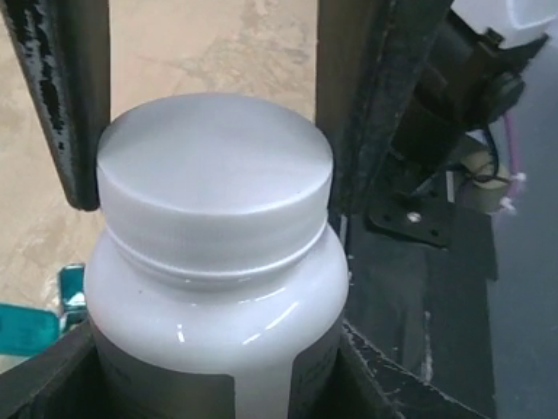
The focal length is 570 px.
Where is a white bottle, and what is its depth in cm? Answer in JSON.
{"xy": [214, 300], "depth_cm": 9.0}
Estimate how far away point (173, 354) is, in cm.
9.2
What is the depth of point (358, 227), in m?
0.436
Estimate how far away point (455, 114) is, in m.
0.397
